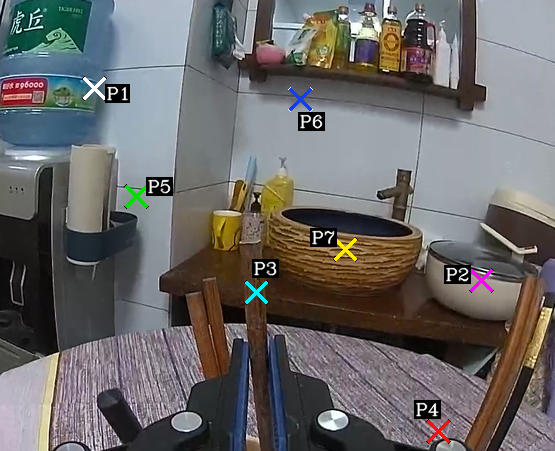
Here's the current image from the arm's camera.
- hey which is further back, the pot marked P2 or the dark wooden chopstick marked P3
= pot
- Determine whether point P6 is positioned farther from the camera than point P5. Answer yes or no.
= Yes
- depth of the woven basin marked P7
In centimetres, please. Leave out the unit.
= 76.4
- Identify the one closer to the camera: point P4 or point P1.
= point P4
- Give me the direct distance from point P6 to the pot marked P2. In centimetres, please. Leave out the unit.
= 76.2
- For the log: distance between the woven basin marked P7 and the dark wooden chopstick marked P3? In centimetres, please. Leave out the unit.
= 66.4
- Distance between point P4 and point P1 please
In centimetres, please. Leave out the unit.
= 90.5
